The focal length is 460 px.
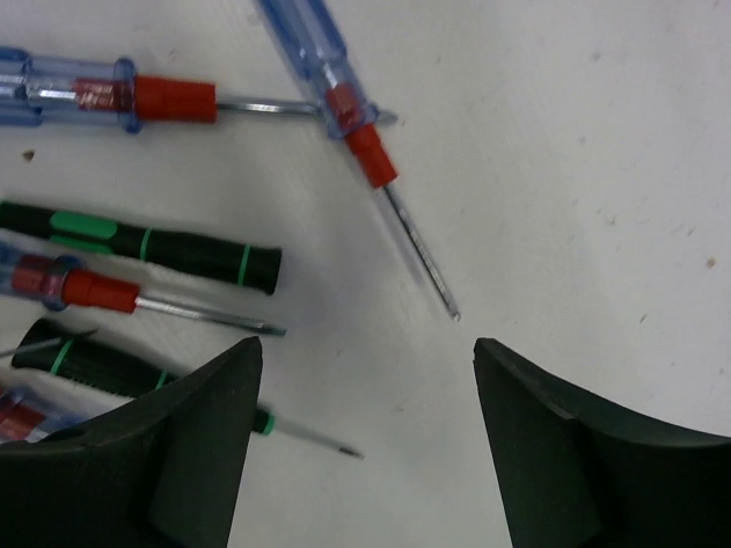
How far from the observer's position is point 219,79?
163 mm

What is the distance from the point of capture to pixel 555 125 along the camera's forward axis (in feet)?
0.650

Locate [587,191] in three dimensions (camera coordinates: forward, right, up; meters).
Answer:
(0.211, 0.104, 0.039)

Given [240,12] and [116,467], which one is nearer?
[116,467]

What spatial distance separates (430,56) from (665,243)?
0.511 feet

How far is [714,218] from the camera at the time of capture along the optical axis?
233 millimetres

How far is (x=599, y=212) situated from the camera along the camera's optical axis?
0.706 ft

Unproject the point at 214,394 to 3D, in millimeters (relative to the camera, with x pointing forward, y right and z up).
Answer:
(104, -34, -28)

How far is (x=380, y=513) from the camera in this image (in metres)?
0.233

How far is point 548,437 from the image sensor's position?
87mm

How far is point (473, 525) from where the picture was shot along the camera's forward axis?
9.85 inches

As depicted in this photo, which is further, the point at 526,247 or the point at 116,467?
the point at 526,247

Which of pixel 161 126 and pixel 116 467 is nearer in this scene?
pixel 116 467

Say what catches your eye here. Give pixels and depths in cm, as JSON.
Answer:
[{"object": "blue screwdriver", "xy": [334, 89], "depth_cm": 15.8}]

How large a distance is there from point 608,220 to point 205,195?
0.604ft

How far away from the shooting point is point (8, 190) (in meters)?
0.157

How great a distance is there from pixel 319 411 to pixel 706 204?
0.221 m

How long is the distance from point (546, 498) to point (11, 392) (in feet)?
0.604
